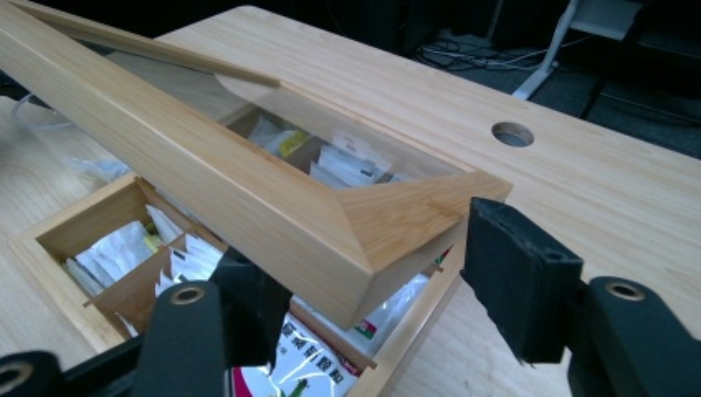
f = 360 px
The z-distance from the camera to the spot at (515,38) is 2081 mm.
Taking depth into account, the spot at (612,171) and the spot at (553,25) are 2045 mm apart.
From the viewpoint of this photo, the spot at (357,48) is 570 mm away.
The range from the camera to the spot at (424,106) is 463 mm.
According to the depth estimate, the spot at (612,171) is 389 mm from the camera.
